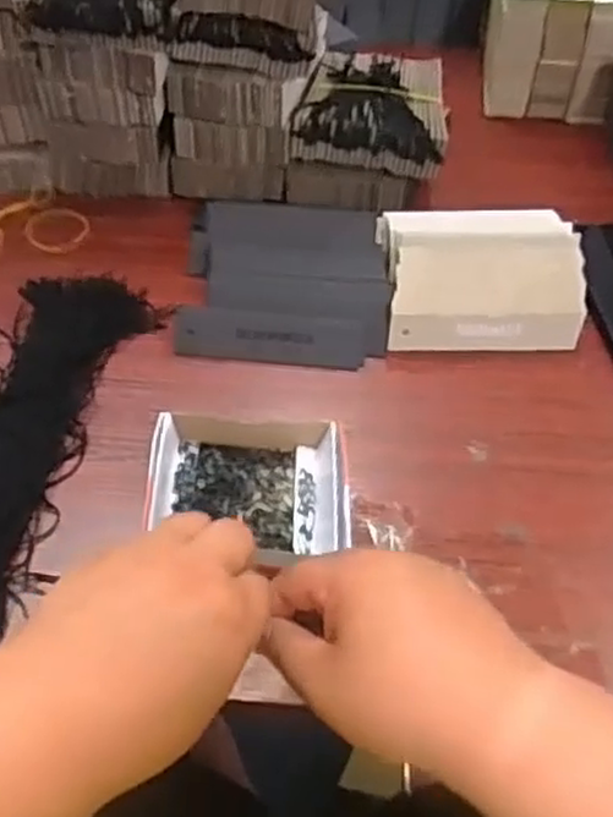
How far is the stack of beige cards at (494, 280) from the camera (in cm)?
62.8
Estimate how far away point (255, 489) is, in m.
0.511
